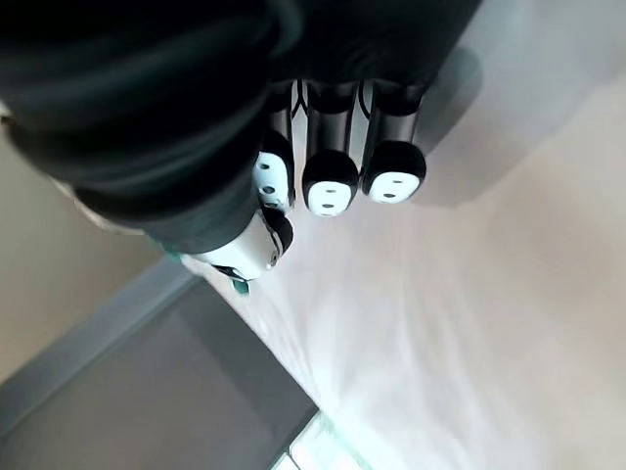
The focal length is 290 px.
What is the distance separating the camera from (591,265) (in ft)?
0.335

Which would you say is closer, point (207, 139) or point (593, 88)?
point (207, 139)

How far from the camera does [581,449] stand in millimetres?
141

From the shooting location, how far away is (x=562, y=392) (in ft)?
0.441

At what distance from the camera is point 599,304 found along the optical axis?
106 millimetres

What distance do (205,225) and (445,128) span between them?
0.099 metres

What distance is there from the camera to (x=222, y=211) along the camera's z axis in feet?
0.227

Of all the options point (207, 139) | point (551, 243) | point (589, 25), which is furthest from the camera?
point (551, 243)

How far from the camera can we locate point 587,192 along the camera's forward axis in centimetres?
9.3

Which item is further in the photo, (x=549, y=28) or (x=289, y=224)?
(x=289, y=224)

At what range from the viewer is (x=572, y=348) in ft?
0.397

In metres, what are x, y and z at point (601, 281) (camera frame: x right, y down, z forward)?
(0.104, 0.012, 0.102)

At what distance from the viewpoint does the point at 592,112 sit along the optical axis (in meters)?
0.082

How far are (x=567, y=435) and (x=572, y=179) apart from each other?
0.437 feet

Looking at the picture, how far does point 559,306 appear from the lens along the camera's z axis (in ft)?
0.384

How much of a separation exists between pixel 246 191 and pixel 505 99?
9.0cm

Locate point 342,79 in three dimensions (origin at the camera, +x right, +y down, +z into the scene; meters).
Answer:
(0.009, -0.038, 0.067)

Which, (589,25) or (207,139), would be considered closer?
(207,139)

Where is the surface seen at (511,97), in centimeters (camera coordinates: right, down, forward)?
(6.6, -4.8, 9.4)

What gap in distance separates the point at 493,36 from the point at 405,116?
38 millimetres

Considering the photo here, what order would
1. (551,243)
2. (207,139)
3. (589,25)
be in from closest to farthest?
1. (207,139)
2. (589,25)
3. (551,243)

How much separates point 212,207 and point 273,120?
4.5 cm

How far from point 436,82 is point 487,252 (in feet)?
0.237
